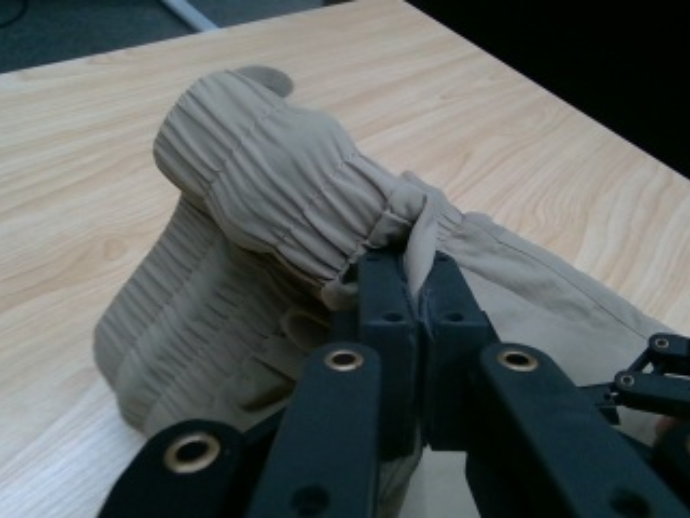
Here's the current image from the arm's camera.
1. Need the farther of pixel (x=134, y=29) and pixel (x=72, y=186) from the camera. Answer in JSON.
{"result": "pixel (x=134, y=29)"}
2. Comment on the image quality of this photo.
Slightly soft and low-resolution, but clear enough
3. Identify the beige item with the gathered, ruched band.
It is a piece of fabric clothing with an elasticated band, likely a pair of shorts or trousers.
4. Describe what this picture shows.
A black gripper pinches the gathered edge of a beige garment lying on a light wood-grain table, with part of another black gripper visible at the right.
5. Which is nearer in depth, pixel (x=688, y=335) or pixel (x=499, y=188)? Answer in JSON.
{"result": "pixel (x=688, y=335)"}
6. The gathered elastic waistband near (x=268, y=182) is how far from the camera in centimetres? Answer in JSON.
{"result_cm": 10.9}
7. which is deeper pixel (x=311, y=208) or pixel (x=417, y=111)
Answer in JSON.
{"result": "pixel (x=417, y=111)"}
